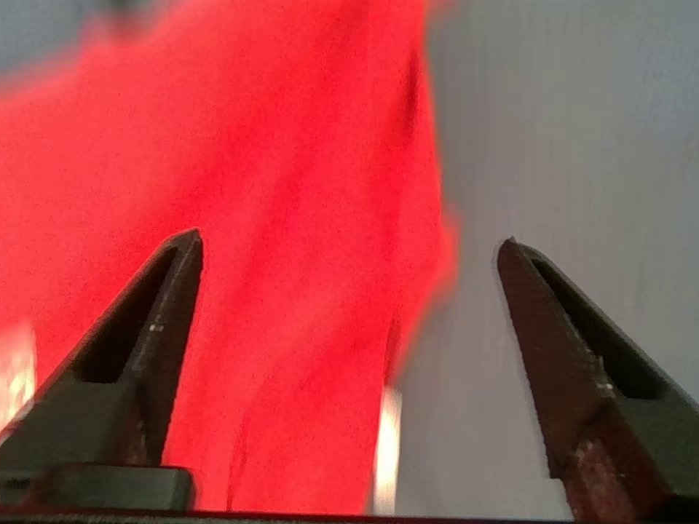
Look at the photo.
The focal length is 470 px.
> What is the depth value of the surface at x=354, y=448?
22.4 cm
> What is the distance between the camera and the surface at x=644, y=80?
22.4 cm
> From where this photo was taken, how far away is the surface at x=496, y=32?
22.5 cm
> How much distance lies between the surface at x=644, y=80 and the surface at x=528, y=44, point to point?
5.4 cm
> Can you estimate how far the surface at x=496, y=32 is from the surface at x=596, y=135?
6.7 cm
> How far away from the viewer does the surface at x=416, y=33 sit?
22.5 cm
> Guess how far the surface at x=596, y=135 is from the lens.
22.6 cm
